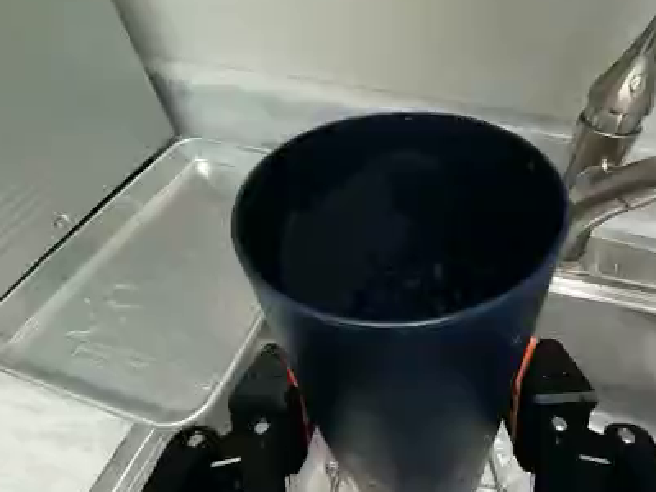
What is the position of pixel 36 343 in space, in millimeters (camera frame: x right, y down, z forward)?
(-253, 87, 399)

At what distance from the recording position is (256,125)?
531 millimetres

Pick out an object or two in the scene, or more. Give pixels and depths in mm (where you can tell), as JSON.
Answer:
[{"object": "metal tray", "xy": [115, 320], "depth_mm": 408}, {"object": "dark blue cup", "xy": [402, 320]}]

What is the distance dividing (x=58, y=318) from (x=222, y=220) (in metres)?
0.175

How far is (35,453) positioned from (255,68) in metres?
0.431

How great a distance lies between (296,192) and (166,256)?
1.225 ft

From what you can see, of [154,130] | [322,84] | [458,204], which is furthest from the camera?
[154,130]

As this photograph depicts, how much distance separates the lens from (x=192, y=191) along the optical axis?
532 mm

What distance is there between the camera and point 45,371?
1.245 ft

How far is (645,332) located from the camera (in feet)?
1.124

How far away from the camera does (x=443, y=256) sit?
135 mm

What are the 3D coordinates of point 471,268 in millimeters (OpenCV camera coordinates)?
(49, 8, 129)

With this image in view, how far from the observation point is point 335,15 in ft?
1.371

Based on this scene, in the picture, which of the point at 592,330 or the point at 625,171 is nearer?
the point at 625,171

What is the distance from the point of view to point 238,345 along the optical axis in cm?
36.6

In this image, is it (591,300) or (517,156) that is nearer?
(517,156)

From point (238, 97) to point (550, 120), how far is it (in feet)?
1.212

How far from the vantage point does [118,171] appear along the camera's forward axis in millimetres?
487
